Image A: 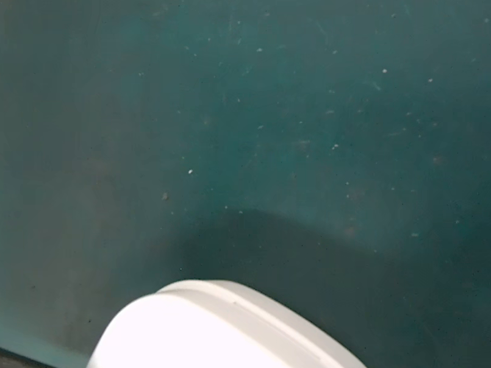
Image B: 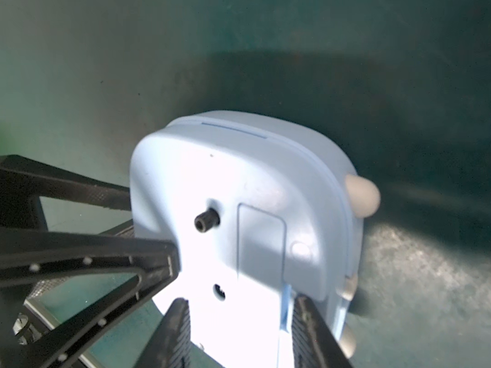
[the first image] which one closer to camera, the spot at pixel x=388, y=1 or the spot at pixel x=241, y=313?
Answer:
the spot at pixel x=241, y=313
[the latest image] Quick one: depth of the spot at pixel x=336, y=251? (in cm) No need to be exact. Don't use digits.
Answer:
ten centimetres
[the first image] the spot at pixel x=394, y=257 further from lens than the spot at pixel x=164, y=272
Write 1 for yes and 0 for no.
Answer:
0
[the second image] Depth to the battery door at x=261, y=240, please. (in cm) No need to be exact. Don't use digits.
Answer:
ten centimetres
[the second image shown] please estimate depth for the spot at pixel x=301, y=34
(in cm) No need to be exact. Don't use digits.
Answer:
eleven centimetres
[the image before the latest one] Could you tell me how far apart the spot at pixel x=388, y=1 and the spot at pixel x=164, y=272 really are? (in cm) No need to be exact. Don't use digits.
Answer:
twelve centimetres
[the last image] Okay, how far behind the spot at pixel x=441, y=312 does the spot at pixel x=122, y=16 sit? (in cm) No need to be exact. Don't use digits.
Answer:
four centimetres
